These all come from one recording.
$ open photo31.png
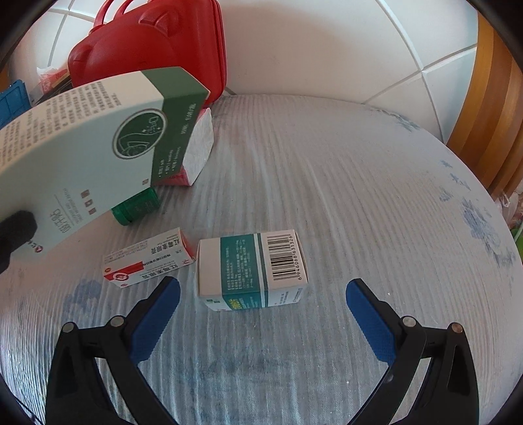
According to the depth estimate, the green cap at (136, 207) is 5.9 inches from the camera.
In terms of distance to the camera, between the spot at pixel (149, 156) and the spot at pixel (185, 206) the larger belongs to the spot at pixel (185, 206).
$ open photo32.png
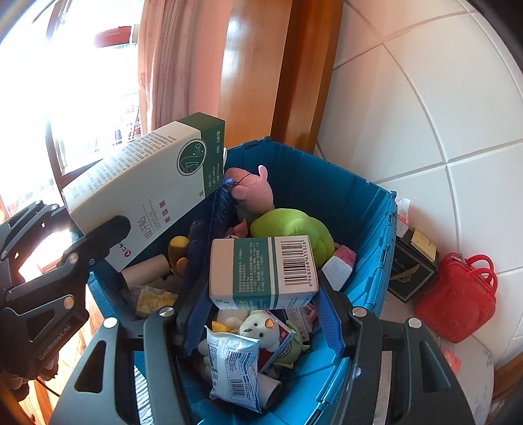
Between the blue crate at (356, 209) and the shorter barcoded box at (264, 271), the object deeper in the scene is the blue crate.
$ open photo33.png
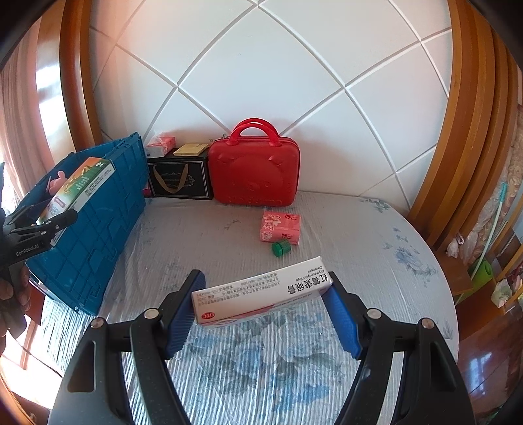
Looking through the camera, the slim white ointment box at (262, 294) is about 3.6 inches away.
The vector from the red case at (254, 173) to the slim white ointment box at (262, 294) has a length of 21.8 inches.
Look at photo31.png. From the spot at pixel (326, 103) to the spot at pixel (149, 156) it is 14.4 inches.
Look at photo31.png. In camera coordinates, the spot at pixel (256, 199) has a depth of 7.1 inches.
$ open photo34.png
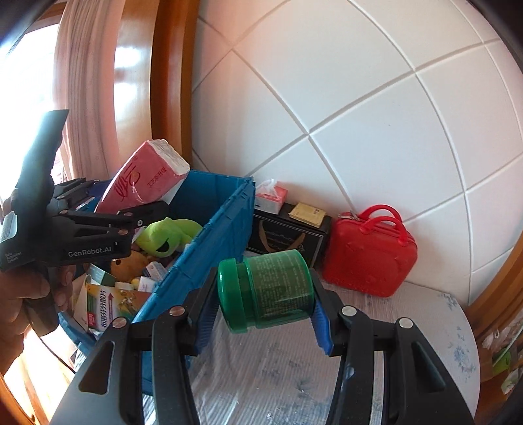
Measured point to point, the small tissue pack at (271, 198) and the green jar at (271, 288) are 21.4 inches apart.
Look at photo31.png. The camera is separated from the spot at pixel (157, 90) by 2.8 inches.
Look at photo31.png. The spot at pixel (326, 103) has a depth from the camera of 13.3 inches.
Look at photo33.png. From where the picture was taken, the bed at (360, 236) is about 24.6 inches away.
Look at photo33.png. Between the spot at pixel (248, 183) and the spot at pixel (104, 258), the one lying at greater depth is the spot at pixel (248, 183).
